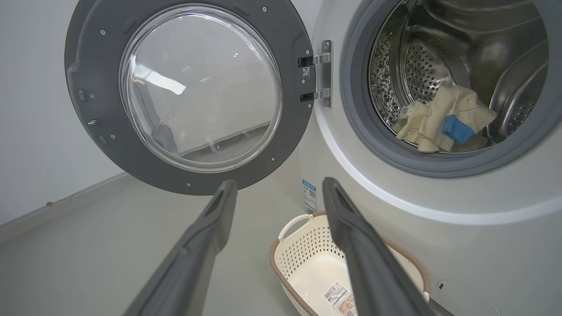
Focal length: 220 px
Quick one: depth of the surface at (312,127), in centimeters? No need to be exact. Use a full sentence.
The estimated depth of the surface at (312,127) from the camera is 54 centimetres.
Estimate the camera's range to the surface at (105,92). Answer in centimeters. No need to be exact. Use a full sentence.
The depth of the surface at (105,92) is 34 centimetres.
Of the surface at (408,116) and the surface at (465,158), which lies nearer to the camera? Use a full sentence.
Of the surface at (408,116) and the surface at (465,158), the lower depth value goes to the surface at (465,158).
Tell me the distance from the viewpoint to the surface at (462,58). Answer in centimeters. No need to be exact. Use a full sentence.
The depth of the surface at (462,58) is 51 centimetres.
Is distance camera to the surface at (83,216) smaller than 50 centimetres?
no
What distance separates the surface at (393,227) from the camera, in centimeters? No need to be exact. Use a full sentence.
Along the camera's viewing axis, the surface at (393,227) is 45 centimetres out.
